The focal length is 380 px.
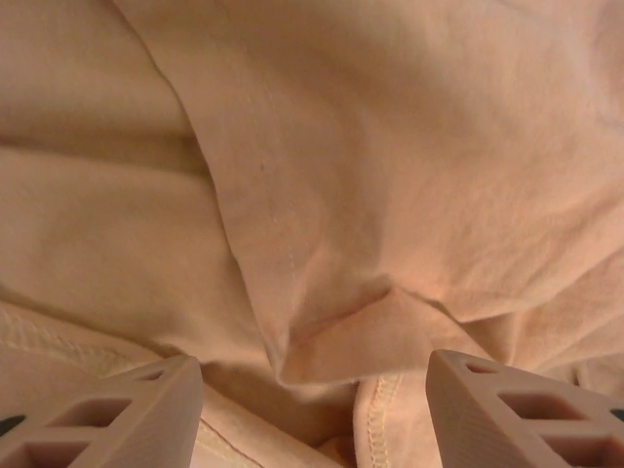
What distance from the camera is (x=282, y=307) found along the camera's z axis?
11.0 centimetres

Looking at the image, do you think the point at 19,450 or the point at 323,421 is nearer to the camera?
the point at 19,450

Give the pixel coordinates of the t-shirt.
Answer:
(390, 175)

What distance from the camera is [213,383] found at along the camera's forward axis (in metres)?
0.118

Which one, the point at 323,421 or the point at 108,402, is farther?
the point at 323,421

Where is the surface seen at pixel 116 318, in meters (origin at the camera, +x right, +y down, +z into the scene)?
(-0.051, 0.023, 0.101)

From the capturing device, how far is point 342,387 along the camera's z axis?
0.138m

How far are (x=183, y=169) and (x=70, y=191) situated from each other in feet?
0.088

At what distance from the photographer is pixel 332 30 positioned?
0.095 metres

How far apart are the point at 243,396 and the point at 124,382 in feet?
0.178

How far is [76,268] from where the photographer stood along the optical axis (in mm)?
94

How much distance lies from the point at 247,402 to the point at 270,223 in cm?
6.3

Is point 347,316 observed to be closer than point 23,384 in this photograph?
No

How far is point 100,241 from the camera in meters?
0.095

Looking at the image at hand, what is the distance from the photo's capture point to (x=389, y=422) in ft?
0.433

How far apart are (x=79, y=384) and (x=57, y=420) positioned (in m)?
0.040

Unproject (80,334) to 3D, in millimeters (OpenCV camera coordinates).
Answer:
(-59, 27, 98)

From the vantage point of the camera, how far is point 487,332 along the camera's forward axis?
0.149 m
